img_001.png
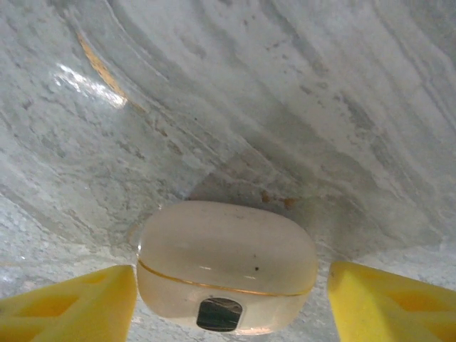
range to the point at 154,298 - 8 centimetres
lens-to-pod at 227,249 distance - 7 centimetres
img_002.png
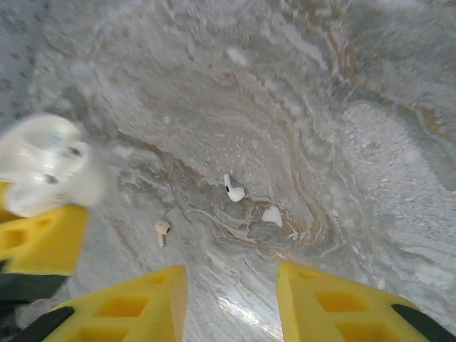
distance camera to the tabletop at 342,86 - 25 centimetres
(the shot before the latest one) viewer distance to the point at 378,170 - 8 centimetres
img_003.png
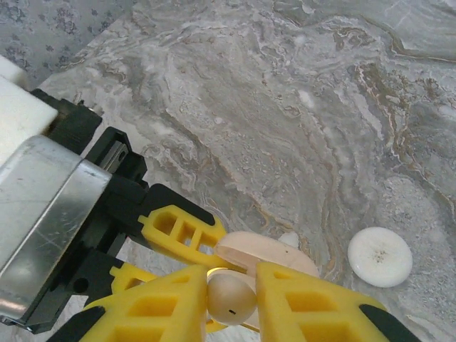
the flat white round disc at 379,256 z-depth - 23 centimetres
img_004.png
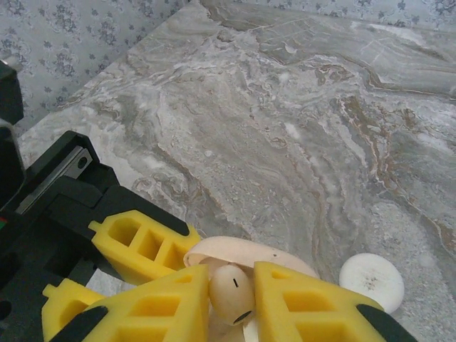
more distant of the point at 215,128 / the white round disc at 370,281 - The point at 215,128
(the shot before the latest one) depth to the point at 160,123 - 39 centimetres
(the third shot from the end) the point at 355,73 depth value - 25 centimetres
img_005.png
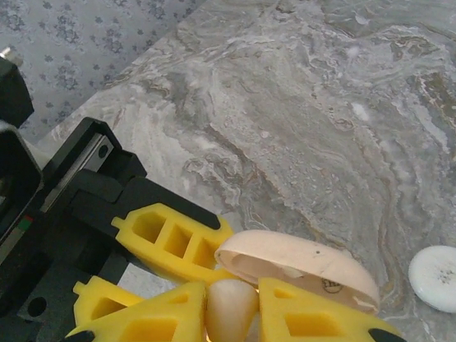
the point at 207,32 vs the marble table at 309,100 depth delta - 18 centimetres
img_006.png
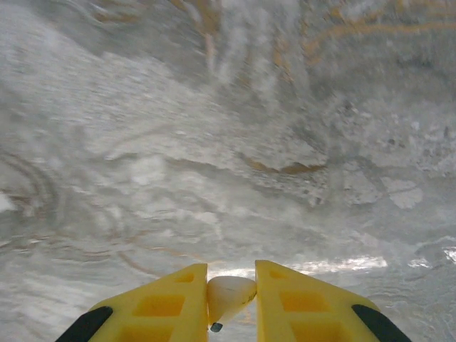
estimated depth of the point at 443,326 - 12 centimetres
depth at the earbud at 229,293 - 9 centimetres
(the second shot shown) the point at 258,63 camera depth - 30 centimetres
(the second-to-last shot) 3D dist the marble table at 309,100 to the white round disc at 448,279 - 25 centimetres
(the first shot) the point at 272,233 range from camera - 8 centimetres
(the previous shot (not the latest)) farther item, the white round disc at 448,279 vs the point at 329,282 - The white round disc at 448,279
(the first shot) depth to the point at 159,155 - 8 centimetres
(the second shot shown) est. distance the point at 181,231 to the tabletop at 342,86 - 23 centimetres
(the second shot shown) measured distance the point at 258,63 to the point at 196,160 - 13 centimetres
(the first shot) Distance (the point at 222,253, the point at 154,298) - 3 centimetres
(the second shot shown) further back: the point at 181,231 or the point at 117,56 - The point at 117,56
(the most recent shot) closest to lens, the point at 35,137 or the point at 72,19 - The point at 72,19
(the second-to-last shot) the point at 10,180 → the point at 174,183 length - 31 centimetres
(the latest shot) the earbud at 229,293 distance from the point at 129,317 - 4 centimetres
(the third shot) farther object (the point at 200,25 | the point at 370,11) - The point at 200,25
